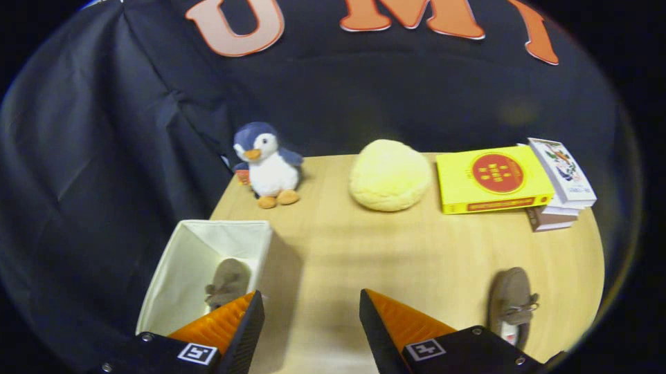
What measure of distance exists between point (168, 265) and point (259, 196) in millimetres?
313

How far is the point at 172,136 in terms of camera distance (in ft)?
2.324

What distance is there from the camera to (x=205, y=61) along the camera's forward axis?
1.917 ft

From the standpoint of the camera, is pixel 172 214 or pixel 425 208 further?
pixel 172 214

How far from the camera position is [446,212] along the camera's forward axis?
1.441 feet

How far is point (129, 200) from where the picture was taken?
0.589 m

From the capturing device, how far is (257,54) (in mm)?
542

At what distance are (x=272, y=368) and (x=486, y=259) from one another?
0.461 metres

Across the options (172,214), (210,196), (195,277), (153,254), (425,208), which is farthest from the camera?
(210,196)

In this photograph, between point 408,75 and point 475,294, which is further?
point 408,75

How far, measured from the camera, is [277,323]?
1.101 ft

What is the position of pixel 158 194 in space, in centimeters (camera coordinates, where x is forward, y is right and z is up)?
(72.6, -70.6, -2.1)

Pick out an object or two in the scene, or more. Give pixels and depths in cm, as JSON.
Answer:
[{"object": "plush penguin", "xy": [269, 166], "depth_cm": 50.3}, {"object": "storage box", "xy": [210, 269], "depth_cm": 39.1}, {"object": "round yellow cushion", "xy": [390, 175], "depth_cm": 42.1}, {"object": "wooden bench", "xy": [345, 269], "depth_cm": 40.3}]

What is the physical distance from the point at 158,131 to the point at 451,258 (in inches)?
40.51

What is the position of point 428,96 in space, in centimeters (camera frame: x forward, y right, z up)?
(53.5, 26.2, 28.4)

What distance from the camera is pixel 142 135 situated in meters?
0.623

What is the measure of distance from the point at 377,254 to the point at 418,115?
1.484 feet

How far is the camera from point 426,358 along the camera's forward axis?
0.055m
